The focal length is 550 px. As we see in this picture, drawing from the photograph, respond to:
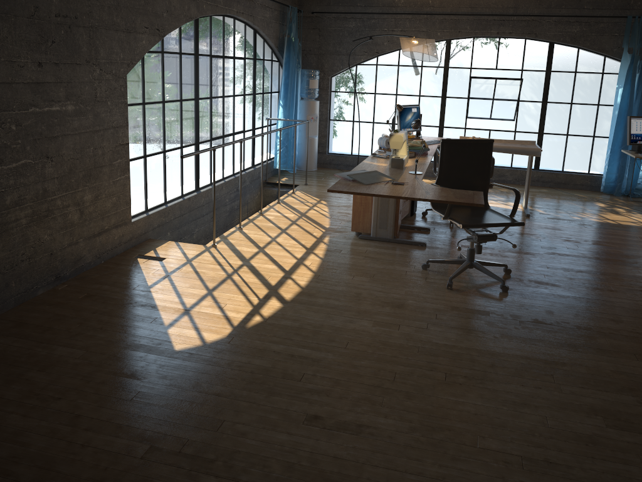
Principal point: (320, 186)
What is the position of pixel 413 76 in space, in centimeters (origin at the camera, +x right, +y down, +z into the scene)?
(378, -453, 2263)

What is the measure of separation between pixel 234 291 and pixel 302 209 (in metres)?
2.33

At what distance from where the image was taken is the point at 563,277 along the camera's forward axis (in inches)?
166

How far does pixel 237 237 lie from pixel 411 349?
2.27m

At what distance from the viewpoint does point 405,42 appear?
19.6ft

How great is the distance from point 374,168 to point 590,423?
2.37 metres

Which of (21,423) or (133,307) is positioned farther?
(133,307)

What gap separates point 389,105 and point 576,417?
829 inches

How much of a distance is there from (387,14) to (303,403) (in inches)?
247

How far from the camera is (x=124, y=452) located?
2.14 meters

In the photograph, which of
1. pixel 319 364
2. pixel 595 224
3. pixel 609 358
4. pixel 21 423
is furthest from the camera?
pixel 595 224

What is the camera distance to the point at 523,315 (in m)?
3.53

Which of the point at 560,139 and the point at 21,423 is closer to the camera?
the point at 21,423

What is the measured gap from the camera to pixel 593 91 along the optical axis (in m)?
17.2

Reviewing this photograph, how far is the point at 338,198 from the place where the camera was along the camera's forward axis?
6.55 meters

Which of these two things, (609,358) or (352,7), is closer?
(609,358)

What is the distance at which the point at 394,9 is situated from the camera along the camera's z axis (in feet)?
25.6

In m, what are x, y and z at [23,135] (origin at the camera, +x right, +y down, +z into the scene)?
(-1.77, -0.31, 3.30)

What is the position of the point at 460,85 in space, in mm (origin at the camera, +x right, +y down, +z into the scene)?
(5267, -3853, 20896)

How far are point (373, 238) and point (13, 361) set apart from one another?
3.00 m

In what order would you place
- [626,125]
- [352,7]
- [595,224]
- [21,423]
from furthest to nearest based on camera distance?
[352,7] → [626,125] → [595,224] → [21,423]

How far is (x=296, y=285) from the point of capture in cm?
386

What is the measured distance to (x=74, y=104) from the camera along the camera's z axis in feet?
12.1
